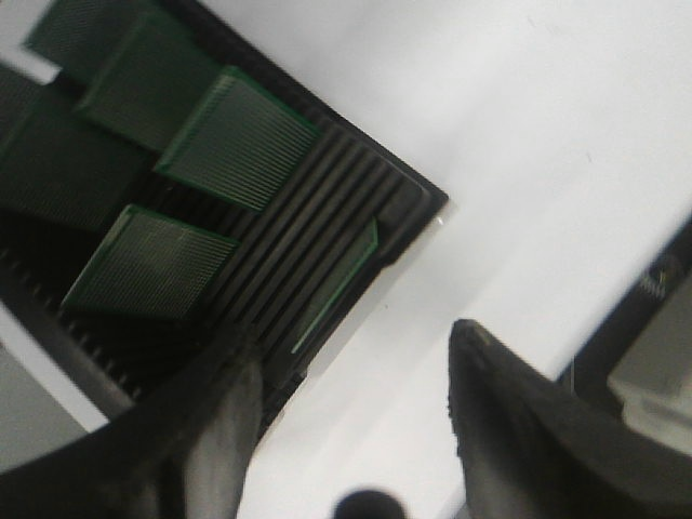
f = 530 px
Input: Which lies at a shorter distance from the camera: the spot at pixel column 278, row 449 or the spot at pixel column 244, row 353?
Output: spot at pixel column 244, row 353
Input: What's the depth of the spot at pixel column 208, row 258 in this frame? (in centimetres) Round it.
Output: 31
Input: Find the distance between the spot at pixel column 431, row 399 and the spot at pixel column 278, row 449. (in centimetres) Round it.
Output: 10
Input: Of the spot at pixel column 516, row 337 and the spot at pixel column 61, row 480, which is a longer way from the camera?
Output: spot at pixel column 516, row 337
